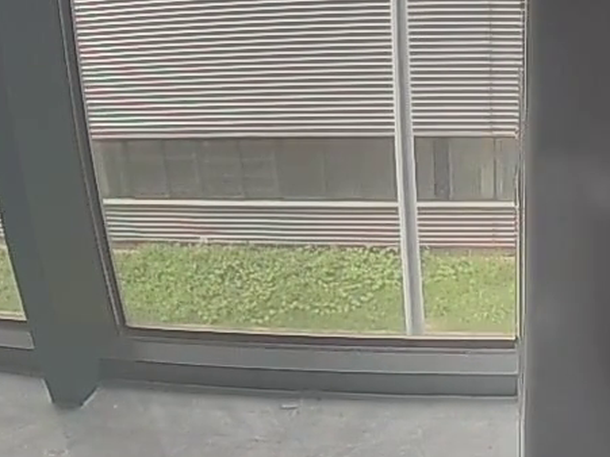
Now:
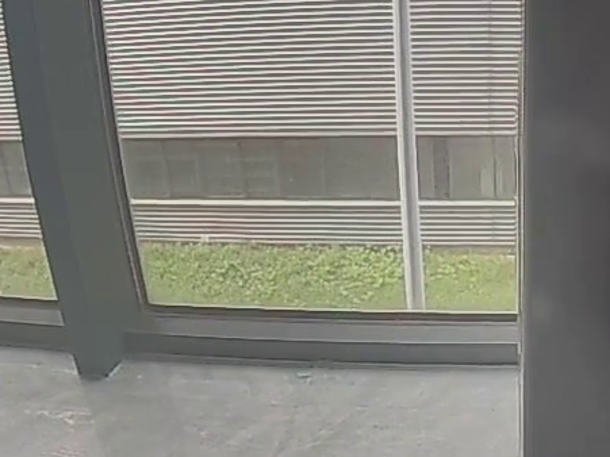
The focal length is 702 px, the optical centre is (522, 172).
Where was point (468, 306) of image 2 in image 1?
[467, 320]
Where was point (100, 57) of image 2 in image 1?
[72, 64]
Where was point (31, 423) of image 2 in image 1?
[3, 454]
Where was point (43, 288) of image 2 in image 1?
[16, 306]
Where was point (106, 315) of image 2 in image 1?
[79, 338]
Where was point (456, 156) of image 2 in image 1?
[456, 156]
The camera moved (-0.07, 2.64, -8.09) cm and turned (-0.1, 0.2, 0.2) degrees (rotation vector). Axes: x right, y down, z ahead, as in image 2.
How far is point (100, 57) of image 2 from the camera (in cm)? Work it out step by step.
Same point in image 1: (72, 64)
Lens distortion: too large to triangulate
Depth by eye ≈ 105.8 cm
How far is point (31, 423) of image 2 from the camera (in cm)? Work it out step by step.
Same point in image 1: (3, 454)
Lens distortion: too large to triangulate
Depth by eye ≈ 95.2 cm
